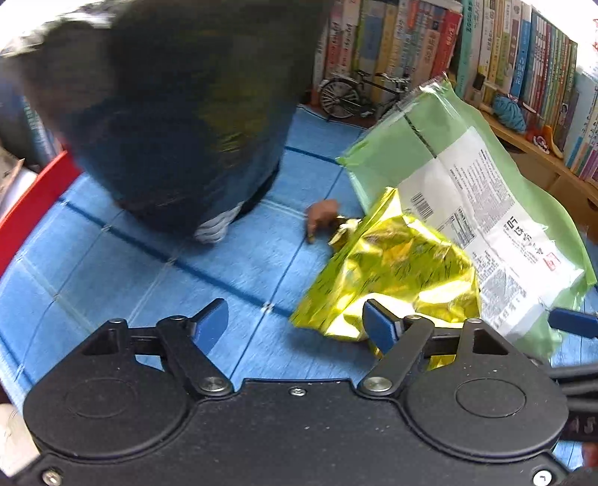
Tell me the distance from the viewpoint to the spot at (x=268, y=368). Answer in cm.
21.0 cm

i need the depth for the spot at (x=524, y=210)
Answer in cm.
23.3 cm

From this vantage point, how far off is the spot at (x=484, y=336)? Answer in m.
0.080 m

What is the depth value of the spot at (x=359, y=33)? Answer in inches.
13.4 in

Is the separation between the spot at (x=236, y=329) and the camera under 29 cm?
Yes

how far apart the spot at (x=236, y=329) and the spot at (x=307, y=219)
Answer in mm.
132 mm

